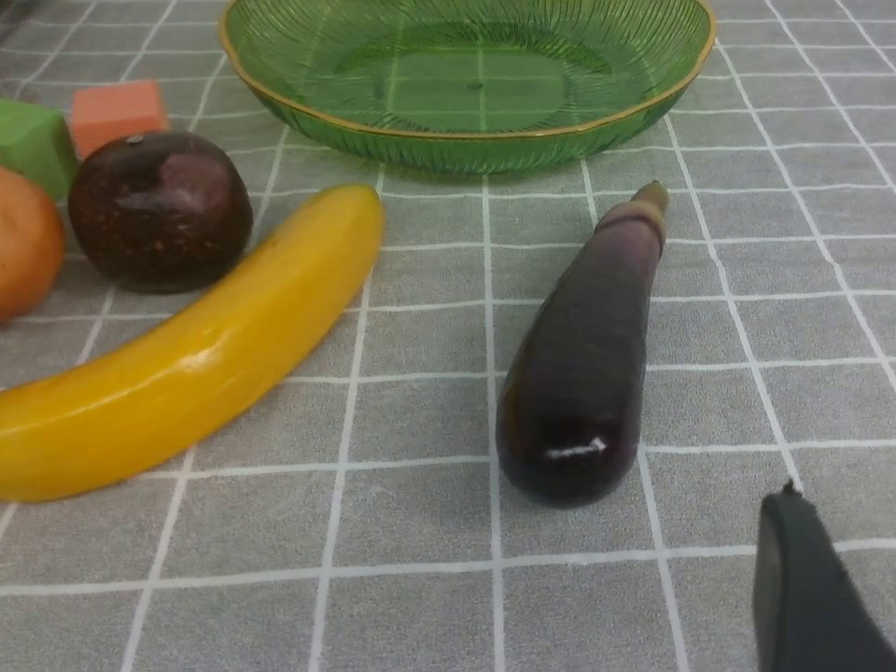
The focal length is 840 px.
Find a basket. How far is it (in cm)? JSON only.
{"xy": [471, 87], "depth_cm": 45.4}
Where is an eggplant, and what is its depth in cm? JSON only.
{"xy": [570, 399], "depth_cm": 23.6}
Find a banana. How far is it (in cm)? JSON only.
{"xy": [52, 440], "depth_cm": 24.1}
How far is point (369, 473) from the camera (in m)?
0.269
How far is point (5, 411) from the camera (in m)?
0.245
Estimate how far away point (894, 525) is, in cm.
25.9
